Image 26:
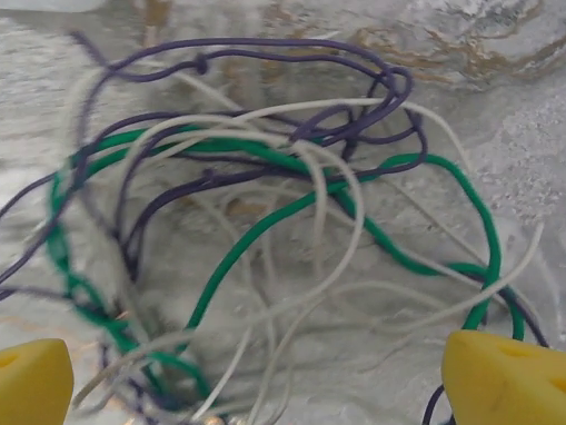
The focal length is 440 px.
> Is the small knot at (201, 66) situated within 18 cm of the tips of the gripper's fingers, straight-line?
Yes.
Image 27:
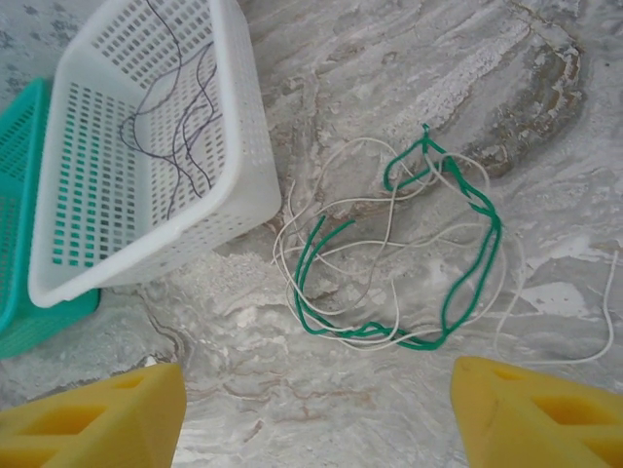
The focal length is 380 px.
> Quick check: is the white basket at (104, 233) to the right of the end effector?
No.
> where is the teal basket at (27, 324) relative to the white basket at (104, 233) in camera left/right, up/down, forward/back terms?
Left 7.5 cm, down 9.6 cm, back 1.4 cm.
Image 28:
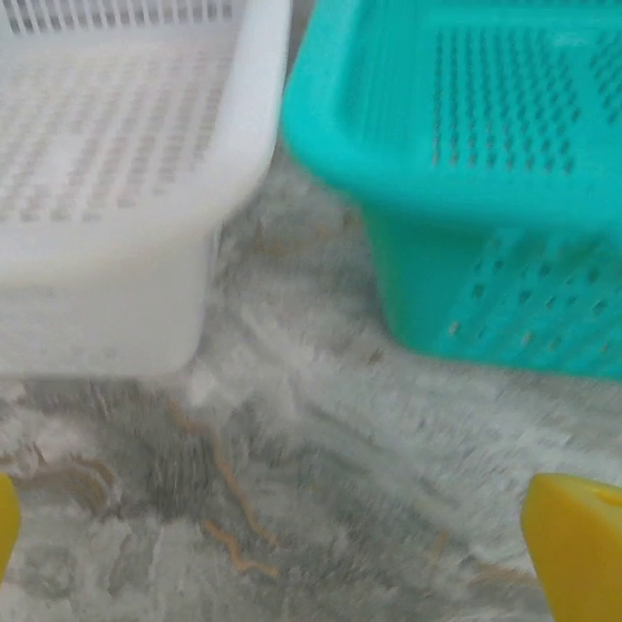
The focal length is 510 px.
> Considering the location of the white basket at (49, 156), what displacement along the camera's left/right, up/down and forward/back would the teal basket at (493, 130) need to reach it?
Left 24.2 cm, down 0.9 cm, forward 1.6 cm.
